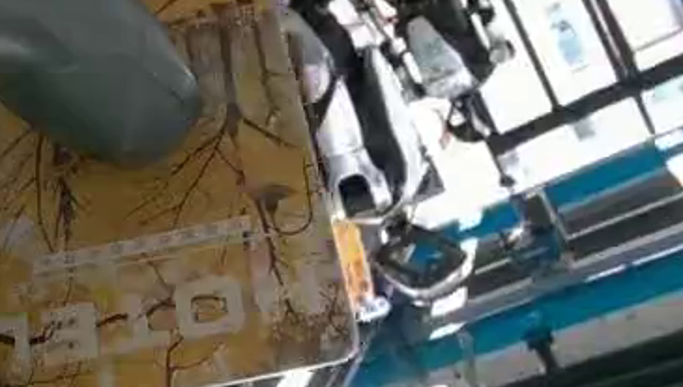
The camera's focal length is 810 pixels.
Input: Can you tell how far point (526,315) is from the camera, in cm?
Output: 470.2
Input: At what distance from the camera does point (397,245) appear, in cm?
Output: 220.1
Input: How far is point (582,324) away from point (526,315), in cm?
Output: 28.6
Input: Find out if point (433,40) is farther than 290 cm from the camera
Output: Yes
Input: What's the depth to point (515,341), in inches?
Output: 186.9
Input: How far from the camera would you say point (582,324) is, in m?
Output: 4.655
